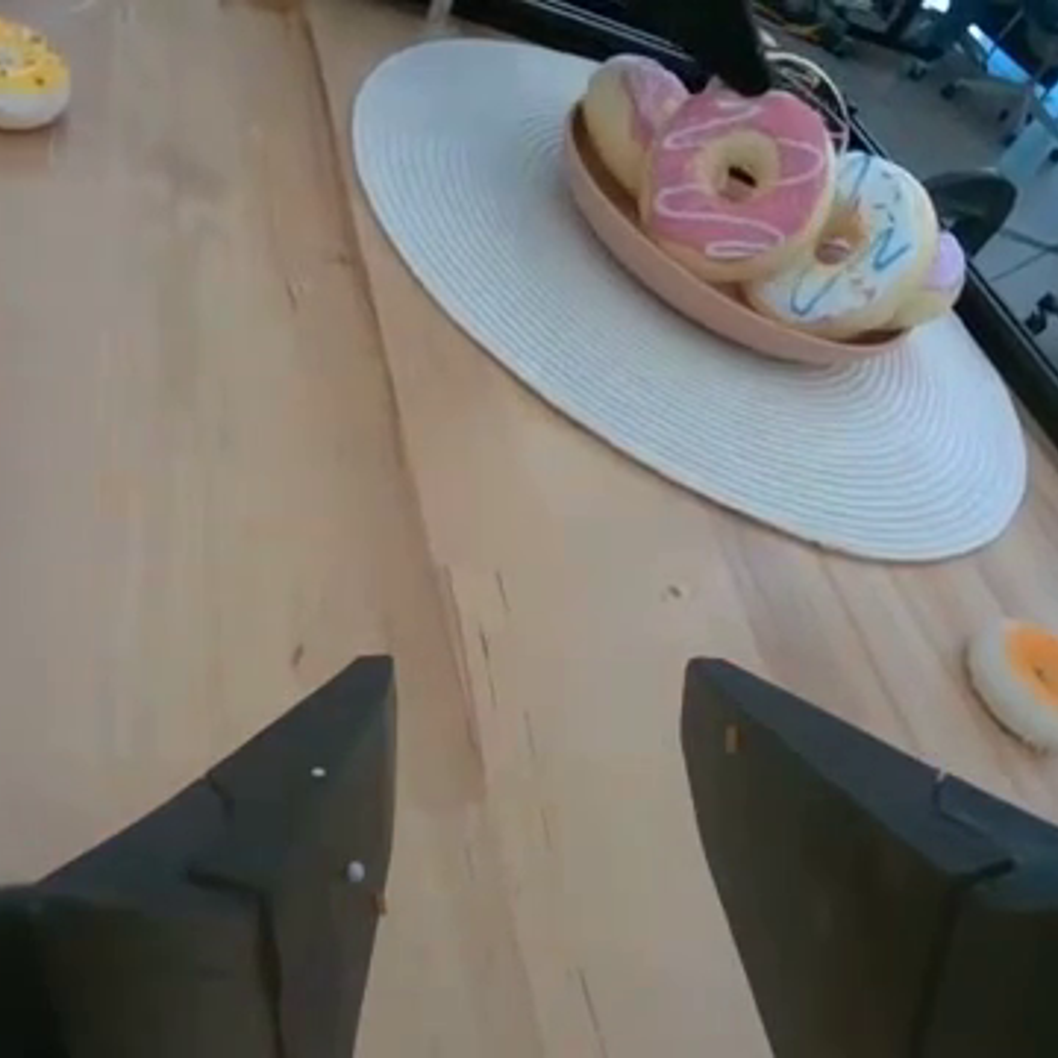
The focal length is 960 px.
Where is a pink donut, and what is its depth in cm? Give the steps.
Pixel: (742, 166)
Endpoints: (647, 174), (830, 196)
Apparent size = sqrt((830 - 647)**2 + (196 - 174)**2) = 184 px
Actual size ~ 7.7 cm
Distance from the camera = focal length * actual size / apparent size = 960 * 7.7 / 184 = 40.2 cm
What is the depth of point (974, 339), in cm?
55.4
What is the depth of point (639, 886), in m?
0.239
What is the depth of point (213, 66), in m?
0.403
